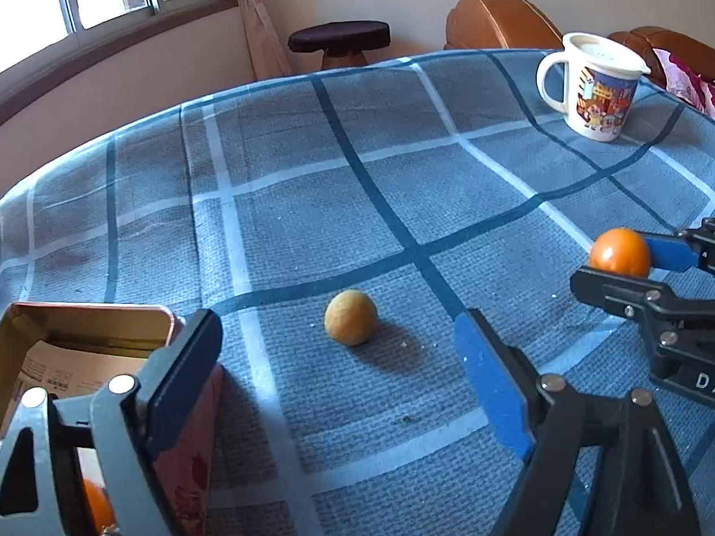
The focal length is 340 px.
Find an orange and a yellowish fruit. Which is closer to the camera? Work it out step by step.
Orange: at (620, 251), depth ~ 11.7 cm
Yellowish fruit: at (351, 314), depth ~ 15.4 cm
Depths: 11.7 < 15.4
Answer: orange
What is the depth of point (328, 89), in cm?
30.1
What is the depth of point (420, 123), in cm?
29.8
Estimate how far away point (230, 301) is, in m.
0.18
